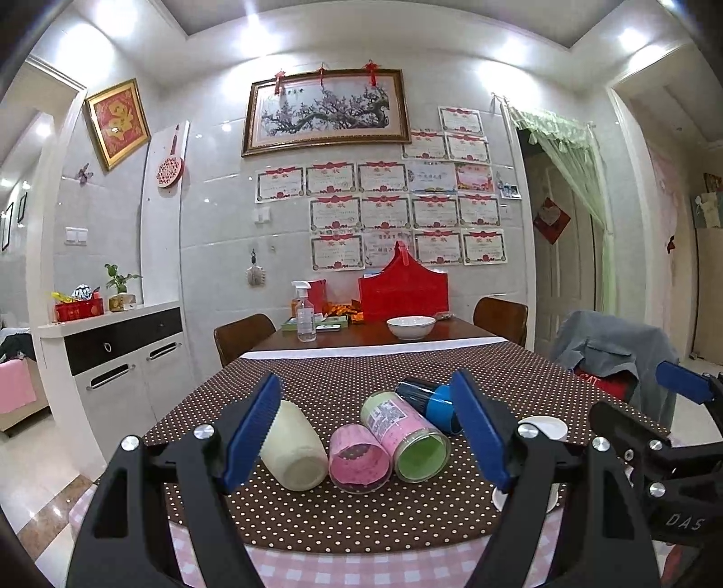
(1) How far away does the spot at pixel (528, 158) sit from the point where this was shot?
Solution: I'd say 2.059 m.
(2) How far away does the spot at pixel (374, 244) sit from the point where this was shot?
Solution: I'd say 1.452 m.
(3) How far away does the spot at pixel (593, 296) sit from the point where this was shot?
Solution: I'd say 1.685 m.
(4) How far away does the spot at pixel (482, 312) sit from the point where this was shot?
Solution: I'd say 1.283 m.
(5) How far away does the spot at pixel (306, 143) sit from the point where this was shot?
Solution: I'd say 1.372 m.
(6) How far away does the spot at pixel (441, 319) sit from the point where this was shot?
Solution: I'd say 1.211 m.
